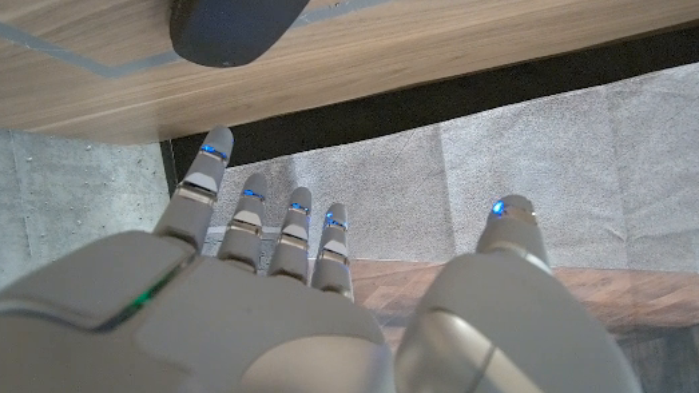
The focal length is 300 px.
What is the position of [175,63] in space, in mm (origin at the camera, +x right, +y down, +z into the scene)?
(-172, -121, 292)

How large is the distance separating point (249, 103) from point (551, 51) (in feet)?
1.445

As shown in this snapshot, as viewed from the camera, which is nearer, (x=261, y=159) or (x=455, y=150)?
(x=455, y=150)

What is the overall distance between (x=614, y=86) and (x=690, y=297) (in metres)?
0.278

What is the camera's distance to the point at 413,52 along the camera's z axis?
0.362m

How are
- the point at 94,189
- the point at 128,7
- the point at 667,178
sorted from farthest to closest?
the point at 94,189
the point at 667,178
the point at 128,7

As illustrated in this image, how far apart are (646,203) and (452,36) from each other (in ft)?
1.110

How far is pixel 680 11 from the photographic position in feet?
1.238

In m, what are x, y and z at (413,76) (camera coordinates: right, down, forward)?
(0.093, -0.161, 0.439)

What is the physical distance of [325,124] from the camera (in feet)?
1.662

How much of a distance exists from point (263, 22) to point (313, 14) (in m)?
0.071

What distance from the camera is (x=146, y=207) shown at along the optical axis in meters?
0.589

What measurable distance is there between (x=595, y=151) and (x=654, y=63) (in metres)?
0.143

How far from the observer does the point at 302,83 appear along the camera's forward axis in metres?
0.394

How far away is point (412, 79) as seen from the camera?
0.449m

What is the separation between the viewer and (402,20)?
287mm

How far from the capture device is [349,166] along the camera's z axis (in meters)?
0.464

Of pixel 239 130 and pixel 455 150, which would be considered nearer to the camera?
pixel 455 150

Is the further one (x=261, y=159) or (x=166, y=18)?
(x=261, y=159)

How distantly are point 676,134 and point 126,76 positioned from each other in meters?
0.661

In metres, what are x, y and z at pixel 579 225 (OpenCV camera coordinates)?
(0.319, 0.038, 0.418)

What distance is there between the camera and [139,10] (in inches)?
8.34

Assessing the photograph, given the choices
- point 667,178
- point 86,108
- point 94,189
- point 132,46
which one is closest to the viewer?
point 132,46
